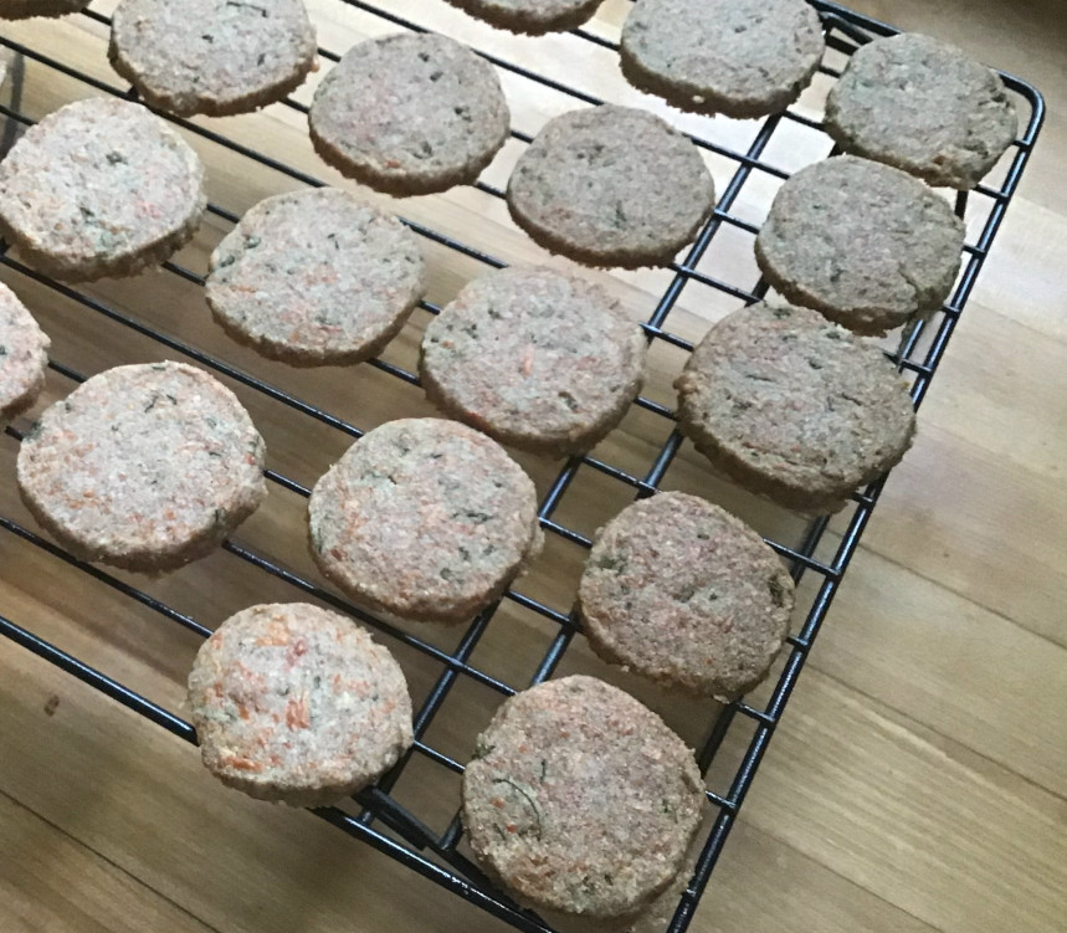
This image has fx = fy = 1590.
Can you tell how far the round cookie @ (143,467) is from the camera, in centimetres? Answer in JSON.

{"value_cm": 34.2}

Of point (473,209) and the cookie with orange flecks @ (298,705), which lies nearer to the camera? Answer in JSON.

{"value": "cookie with orange flecks @ (298,705)"}

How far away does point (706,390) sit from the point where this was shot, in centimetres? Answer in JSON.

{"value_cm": 36.2}

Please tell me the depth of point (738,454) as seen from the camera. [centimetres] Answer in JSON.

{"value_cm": 35.5}

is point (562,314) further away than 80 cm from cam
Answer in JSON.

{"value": false}

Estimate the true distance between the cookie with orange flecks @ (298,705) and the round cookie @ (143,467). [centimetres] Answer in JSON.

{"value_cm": 6.5}

